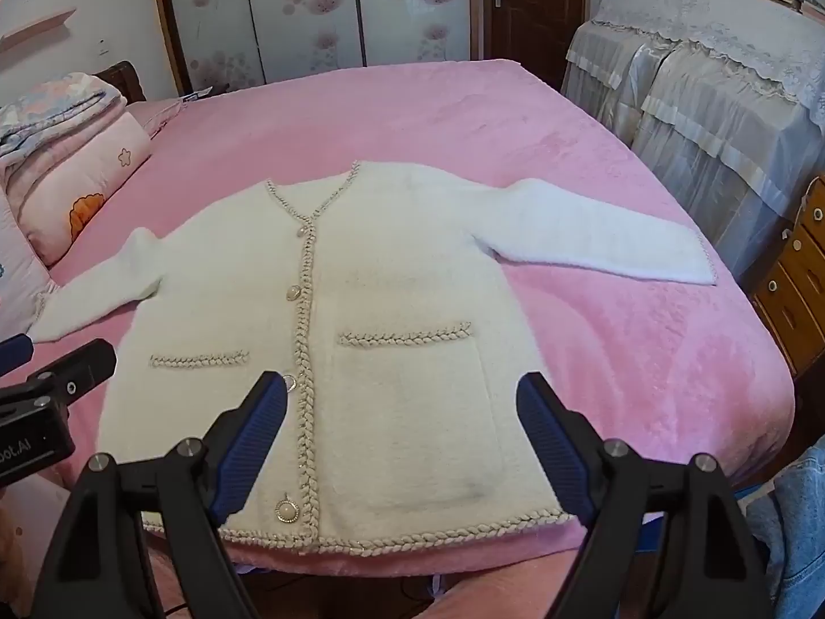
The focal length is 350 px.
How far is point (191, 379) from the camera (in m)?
0.341
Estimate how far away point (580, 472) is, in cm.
6.9
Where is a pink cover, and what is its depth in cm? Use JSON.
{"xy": [678, 371], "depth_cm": 30.2}
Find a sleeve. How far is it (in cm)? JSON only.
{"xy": [132, 275], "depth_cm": 46.8}
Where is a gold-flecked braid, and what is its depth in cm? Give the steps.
Location: (462, 330)
Opposite edges: (339, 342), (471, 331)
Span in pixels = sqrt((471 - 339)^2 + (342 - 331)^2) = 132 px
Real span ≈ 14.1 cm
Distance = focal length * real span / span in pixels = 350 * 14.1 / 132 = 37.4 cm
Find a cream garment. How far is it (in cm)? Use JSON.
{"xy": [364, 283], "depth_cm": 42.9}
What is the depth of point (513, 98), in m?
0.940
